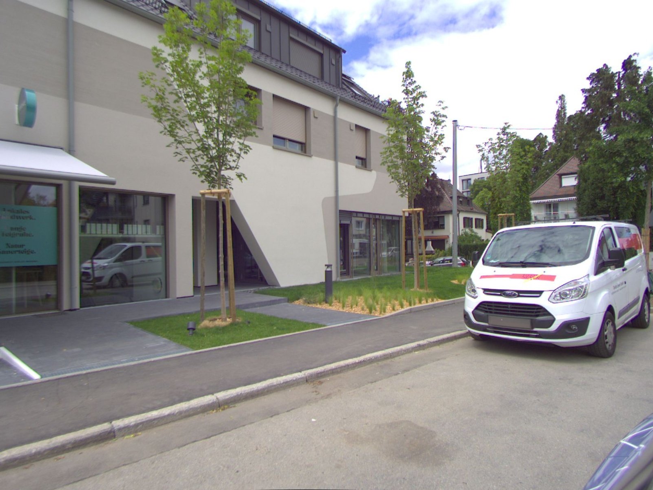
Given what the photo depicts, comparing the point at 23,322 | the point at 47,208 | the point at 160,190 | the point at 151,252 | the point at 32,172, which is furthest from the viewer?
the point at 151,252

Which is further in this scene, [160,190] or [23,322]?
[160,190]

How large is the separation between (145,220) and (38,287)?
127 inches

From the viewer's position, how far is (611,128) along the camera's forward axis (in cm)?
1180

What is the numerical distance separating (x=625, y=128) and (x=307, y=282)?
10.1 metres

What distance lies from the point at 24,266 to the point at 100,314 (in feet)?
9.08

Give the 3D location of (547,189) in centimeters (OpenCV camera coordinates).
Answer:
(2429, -584, 4563)

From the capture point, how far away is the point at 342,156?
630 inches

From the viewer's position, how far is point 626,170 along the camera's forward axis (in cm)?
1171

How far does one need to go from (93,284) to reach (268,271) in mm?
6803

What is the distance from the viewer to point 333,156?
15.6 metres

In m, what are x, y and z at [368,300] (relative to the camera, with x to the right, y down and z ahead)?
(0.99, 1.26, 9.69)

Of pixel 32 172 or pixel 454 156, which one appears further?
pixel 454 156

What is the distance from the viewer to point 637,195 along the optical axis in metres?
25.1

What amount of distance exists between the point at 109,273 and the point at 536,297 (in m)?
16.1

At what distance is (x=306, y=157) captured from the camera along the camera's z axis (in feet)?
47.2

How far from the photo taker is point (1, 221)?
25.4 ft

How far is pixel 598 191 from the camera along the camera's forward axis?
1023 inches

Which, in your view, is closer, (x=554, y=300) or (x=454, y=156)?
(x=554, y=300)

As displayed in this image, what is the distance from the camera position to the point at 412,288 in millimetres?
11385

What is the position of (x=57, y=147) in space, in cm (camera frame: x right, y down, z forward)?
(-560, -196, 818)

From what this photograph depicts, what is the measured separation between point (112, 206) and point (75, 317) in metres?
4.79

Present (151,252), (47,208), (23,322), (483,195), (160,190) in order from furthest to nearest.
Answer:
1. (483,195)
2. (151,252)
3. (160,190)
4. (47,208)
5. (23,322)
